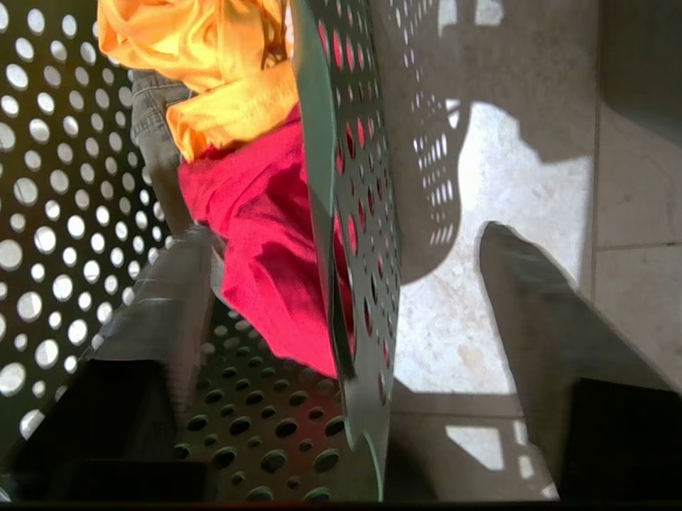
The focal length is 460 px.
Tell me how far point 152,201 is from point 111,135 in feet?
0.217

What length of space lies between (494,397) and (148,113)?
428 millimetres

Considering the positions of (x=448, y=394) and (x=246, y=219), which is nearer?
(x=246, y=219)

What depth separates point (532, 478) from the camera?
502 millimetres

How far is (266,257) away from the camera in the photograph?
0.928ft

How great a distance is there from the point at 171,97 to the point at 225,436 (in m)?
0.277

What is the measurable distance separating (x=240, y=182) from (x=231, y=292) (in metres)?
0.073

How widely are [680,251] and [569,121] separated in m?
0.142

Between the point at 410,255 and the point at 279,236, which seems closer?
the point at 279,236

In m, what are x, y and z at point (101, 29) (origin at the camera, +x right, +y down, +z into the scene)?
(-0.170, -0.161, 0.312)

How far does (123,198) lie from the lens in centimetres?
36.5

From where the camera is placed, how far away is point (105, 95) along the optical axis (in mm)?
349

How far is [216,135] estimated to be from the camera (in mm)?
328

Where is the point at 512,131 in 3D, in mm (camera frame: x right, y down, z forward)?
(143, -105, 397)

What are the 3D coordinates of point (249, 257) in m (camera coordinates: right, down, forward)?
(-0.059, 0.001, 0.287)

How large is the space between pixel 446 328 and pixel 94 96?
0.377m

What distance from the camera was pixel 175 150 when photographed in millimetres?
374

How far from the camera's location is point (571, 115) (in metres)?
0.383

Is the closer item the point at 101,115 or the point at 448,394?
the point at 101,115

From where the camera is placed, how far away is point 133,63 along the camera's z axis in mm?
322

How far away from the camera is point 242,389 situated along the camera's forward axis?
1.300 ft
